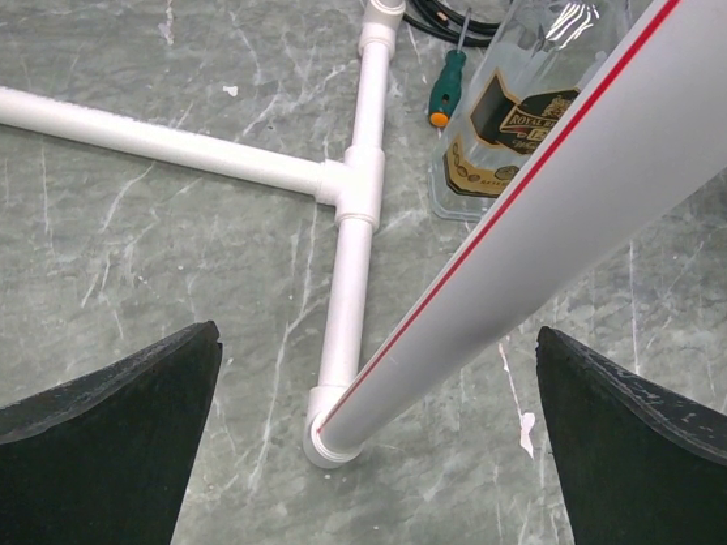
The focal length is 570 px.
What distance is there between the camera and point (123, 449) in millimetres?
100

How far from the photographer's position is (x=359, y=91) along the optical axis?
1.574 feet

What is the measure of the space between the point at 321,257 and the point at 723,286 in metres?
0.388

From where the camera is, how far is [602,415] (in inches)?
3.98

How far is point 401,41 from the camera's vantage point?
54.9cm

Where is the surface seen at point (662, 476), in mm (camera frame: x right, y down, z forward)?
(43, 29, 78)

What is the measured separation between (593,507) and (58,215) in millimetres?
393

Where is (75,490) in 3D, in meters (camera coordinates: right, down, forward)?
(-0.043, 0.032, 0.086)

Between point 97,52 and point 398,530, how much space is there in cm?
42.5

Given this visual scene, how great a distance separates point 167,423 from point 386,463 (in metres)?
0.281

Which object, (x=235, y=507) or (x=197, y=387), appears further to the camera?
(x=235, y=507)

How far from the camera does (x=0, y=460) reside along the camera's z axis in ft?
0.229

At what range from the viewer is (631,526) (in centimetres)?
8.9

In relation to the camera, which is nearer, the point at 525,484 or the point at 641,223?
the point at 641,223

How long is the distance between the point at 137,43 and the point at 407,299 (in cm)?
30.6

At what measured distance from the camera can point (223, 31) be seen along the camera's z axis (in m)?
0.499

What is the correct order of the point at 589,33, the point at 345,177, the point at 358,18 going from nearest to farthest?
the point at 589,33 < the point at 345,177 < the point at 358,18

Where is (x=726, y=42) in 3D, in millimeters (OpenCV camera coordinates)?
(44, -28, 65)

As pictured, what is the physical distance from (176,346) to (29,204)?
33.4cm

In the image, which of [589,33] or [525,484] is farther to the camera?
[525,484]

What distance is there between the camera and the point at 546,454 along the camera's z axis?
404 millimetres

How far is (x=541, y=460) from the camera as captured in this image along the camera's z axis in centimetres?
40.2

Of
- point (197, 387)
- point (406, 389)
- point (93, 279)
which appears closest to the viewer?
point (197, 387)
